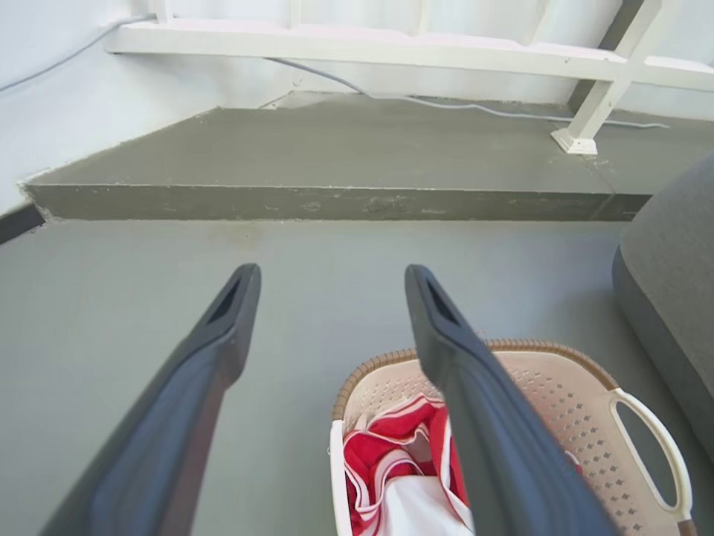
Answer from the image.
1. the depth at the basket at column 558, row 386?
0.39 m from the camera.
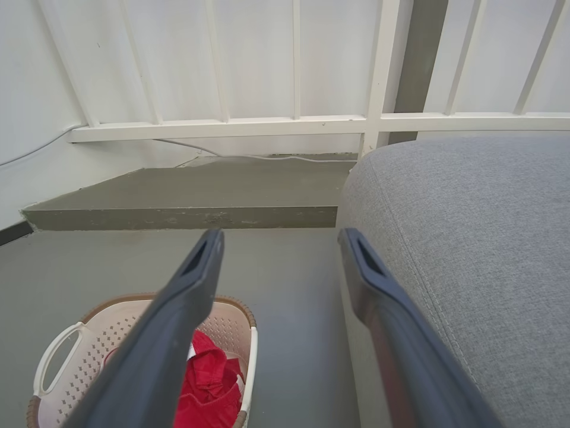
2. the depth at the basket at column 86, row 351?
0.43 m from the camera.
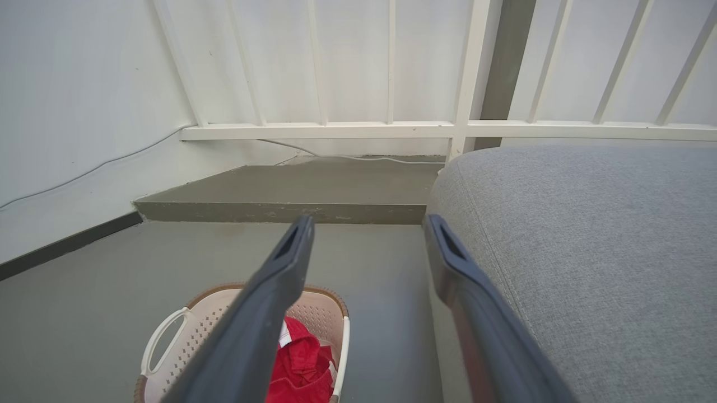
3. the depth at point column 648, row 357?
0.17 m from the camera.
